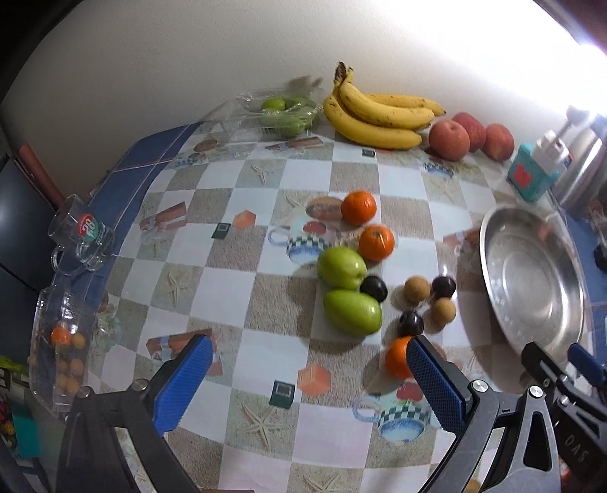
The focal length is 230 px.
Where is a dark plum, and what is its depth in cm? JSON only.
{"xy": [374, 289], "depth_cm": 20.5}
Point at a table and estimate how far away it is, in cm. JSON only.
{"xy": [266, 448], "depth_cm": 16.5}
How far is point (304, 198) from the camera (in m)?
0.291
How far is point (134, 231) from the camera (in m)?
0.300
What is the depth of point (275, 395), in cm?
18.8
